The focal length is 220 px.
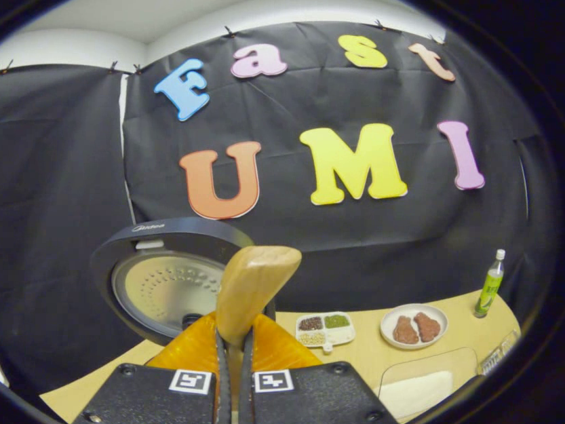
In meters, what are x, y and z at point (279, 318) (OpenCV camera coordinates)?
(0.008, 0.365, 0.597)

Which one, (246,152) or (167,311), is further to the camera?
(246,152)

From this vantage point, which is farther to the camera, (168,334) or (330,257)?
(330,257)

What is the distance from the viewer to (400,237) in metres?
0.712

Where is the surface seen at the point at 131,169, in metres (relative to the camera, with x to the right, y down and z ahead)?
(-0.622, -0.219, 0.746)

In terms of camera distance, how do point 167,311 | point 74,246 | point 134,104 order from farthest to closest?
point 134,104 > point 74,246 > point 167,311

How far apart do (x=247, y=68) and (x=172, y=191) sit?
26.33 inches

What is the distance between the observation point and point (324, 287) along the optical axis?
738mm

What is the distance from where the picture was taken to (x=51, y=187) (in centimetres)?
44.8

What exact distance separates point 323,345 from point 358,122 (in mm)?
811

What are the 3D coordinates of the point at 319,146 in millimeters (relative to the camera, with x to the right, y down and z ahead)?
(141, -259, 741)

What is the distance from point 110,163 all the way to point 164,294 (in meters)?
0.827

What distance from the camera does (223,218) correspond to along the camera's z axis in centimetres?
74.8

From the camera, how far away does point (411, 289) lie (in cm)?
71.2

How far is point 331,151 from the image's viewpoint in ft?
2.427

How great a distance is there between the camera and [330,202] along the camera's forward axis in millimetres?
743

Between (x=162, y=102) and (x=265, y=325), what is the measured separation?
3.415 ft

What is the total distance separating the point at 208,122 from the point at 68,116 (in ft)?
2.105

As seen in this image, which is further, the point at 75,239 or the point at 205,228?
the point at 75,239

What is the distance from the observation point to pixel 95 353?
44.8 cm

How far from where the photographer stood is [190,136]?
760 millimetres

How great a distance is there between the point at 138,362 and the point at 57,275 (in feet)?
1.655

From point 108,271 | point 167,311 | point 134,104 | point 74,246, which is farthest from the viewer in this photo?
point 134,104
